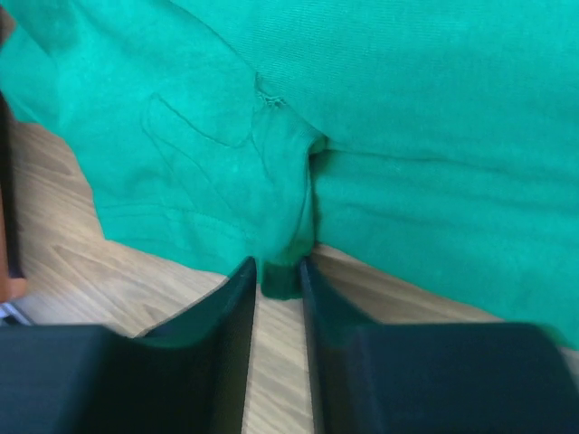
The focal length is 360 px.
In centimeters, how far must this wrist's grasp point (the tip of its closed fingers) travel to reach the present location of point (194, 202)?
5.6

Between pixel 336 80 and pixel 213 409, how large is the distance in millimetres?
99

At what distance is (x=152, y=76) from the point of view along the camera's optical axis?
16.3cm

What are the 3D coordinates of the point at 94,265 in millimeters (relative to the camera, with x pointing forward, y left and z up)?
(256, 144, -34)

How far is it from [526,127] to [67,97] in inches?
8.57

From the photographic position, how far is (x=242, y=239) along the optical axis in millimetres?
162

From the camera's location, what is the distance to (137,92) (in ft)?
0.559

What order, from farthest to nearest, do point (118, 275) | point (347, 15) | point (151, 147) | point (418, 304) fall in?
point (118, 275) > point (151, 147) > point (418, 304) > point (347, 15)

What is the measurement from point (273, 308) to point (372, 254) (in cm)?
6.3

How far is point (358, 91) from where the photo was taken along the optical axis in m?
0.113

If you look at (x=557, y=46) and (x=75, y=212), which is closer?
(x=557, y=46)

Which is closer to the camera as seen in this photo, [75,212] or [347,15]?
[347,15]

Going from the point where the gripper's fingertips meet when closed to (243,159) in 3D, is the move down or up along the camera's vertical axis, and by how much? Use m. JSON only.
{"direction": "up", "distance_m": 0.044}

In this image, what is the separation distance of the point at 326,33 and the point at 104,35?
0.406 feet

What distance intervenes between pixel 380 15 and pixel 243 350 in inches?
4.17

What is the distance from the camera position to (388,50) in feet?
0.347

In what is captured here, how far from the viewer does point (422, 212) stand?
0.116 m

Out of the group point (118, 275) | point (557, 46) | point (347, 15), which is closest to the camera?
point (557, 46)

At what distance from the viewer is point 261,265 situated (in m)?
0.153

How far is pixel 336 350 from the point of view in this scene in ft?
0.140

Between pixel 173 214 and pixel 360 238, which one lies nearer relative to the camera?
pixel 360 238

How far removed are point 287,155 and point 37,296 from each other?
0.323 meters

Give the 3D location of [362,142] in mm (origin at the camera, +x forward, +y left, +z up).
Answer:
(118, -23, 26)

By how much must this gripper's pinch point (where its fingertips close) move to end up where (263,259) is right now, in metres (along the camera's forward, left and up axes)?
(0.003, 0.006, 0.002)

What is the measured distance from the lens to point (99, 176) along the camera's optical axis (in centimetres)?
20.7

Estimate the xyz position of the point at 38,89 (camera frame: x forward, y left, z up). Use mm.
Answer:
(207, 150, 77)

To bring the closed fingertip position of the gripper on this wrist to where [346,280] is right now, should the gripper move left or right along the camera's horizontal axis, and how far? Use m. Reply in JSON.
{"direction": "right", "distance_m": 0.028}
